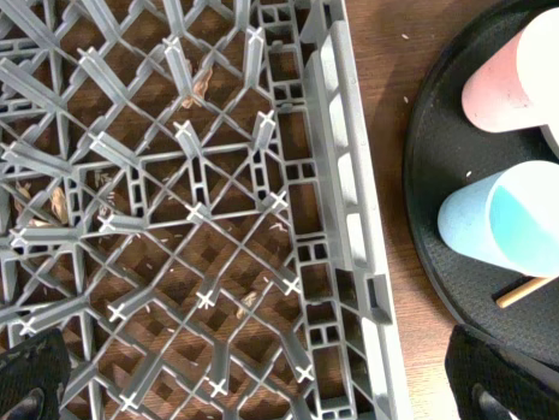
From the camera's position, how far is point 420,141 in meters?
0.347

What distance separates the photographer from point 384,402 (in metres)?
0.263

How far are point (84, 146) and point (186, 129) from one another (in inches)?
4.47

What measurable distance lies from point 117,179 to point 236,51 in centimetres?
14.7

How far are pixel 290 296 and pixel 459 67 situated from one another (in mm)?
253

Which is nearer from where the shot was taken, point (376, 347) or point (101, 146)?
point (101, 146)

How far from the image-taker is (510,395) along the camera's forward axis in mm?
75

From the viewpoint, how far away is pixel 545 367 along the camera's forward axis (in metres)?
0.073

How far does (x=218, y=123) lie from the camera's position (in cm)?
31.1

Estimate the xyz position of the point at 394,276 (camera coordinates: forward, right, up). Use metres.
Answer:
(0.342, 0.099, -0.057)

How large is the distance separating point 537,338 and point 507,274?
2.43 inches

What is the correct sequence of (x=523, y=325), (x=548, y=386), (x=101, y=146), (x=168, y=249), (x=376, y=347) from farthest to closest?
(x=523, y=325)
(x=168, y=249)
(x=376, y=347)
(x=101, y=146)
(x=548, y=386)

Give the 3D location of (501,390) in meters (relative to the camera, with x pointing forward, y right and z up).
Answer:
(0.077, 0.043, -0.035)

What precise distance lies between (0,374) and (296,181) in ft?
0.870

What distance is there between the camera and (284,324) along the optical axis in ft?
1.060

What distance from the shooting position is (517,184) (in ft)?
0.965

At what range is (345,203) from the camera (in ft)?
0.897

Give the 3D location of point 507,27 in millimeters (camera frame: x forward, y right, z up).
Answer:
(364, 208, 167)

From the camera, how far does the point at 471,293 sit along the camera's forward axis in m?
0.345

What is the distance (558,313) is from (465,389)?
337 millimetres

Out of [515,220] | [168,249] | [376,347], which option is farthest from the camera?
[515,220]

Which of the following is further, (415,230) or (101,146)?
(415,230)
